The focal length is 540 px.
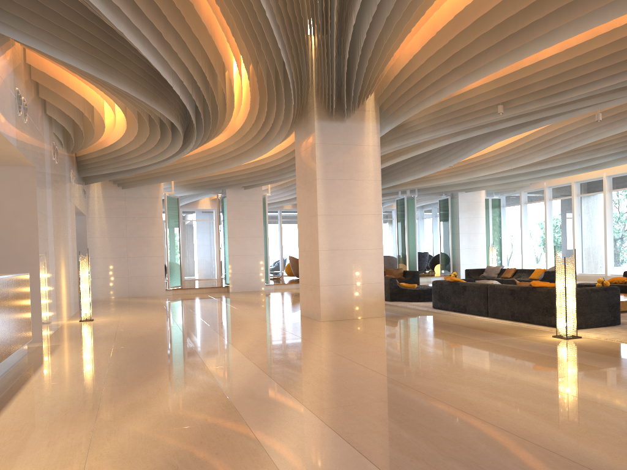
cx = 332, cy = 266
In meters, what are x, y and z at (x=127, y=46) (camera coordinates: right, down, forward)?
(-2.63, -2.83, 6.97)

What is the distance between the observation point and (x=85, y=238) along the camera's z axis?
16.7 meters

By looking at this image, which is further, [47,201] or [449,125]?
[449,125]

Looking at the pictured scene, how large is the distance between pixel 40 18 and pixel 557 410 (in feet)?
20.5

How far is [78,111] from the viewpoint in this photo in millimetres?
10230

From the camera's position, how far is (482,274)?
669 inches

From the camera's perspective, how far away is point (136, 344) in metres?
7.60

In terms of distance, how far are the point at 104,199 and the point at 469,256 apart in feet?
45.0

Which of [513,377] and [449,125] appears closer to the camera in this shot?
[513,377]

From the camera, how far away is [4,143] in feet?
21.1

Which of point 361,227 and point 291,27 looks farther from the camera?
point 361,227

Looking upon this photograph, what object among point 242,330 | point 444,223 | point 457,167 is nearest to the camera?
point 242,330

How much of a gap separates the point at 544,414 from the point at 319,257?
6.10m

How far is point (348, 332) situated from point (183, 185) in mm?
12774

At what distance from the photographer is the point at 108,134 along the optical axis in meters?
12.3

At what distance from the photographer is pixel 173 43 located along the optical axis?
6445mm

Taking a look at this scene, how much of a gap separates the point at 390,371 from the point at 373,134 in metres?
5.68

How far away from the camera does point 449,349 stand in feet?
21.2

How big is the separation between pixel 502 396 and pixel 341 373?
162 cm

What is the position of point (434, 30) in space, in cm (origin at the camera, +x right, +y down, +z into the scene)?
(130, -299, 690)

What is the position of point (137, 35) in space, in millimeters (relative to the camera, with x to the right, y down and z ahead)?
(-2140, -2533, 5964)

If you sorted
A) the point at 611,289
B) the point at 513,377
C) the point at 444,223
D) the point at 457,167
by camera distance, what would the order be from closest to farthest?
the point at 513,377 → the point at 611,289 → the point at 457,167 → the point at 444,223

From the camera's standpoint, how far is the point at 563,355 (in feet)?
19.3
